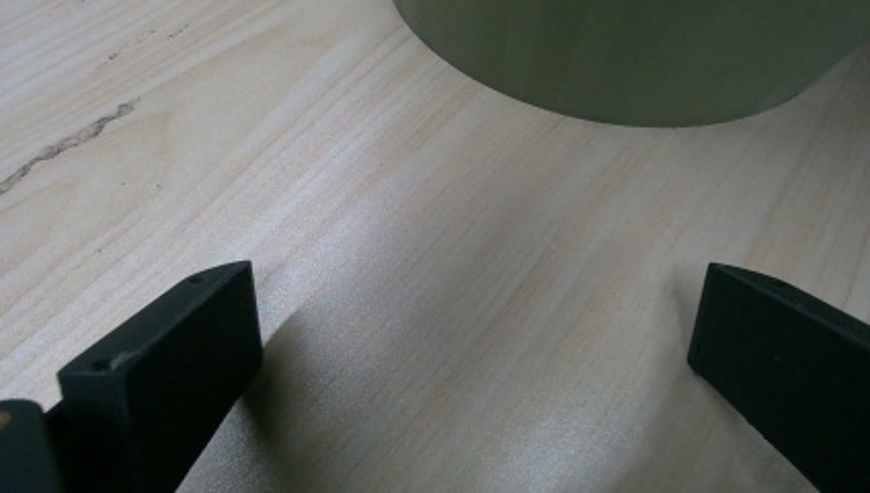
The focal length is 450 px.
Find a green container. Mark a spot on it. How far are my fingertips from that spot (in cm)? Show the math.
Where the fingertips would meet: pixel (473, 276), depth ≈ 11.4 cm
Green container: pixel (639, 50), depth ≈ 10.3 cm
Ahead = object depth - fingertip depth = 10.3 - 11.4 = -1.1 cm
Right of the fingertips ≈ 3.8 cm
Down from the fingertips ≈ -5.3 cm
Straight-line distance = √(ahead² + right² + down²) = √((-1.1)² + 3.8² + (-5.3)²) = 6.6 cm
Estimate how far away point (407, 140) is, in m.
0.123
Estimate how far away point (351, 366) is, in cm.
9.6
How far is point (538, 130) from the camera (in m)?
0.125
